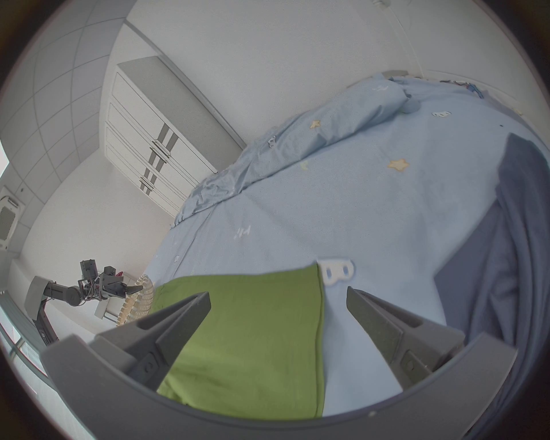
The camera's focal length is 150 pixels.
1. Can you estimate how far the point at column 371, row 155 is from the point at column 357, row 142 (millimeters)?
76
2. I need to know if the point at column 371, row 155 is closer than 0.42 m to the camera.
yes
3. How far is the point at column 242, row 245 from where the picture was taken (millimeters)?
304
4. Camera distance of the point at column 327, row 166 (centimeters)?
30.2
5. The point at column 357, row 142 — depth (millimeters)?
289
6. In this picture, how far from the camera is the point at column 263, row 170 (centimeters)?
46.9
